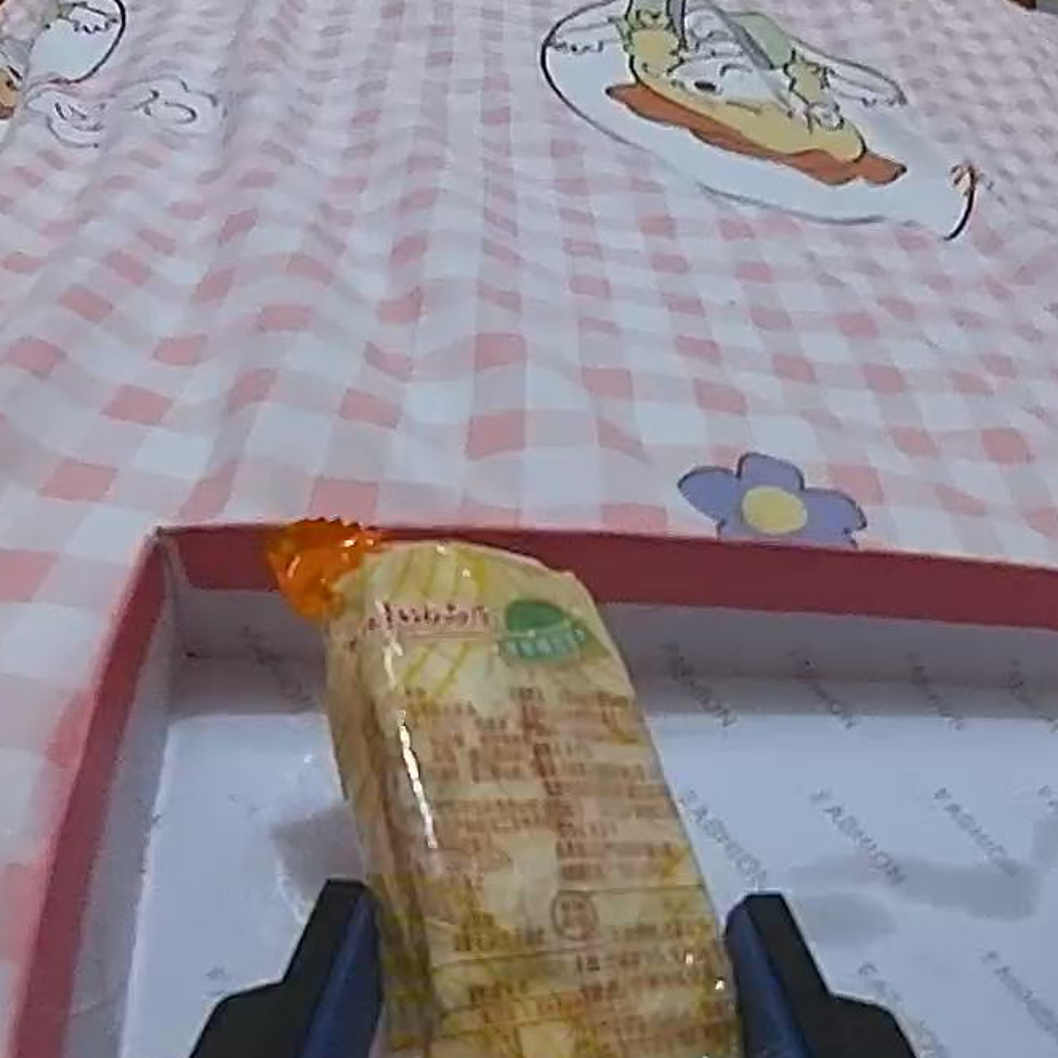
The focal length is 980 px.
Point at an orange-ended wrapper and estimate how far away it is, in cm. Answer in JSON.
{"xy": [555, 972], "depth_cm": 10.0}
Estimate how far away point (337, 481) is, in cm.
22.1
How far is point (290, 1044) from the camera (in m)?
0.085
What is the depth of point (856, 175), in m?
0.498
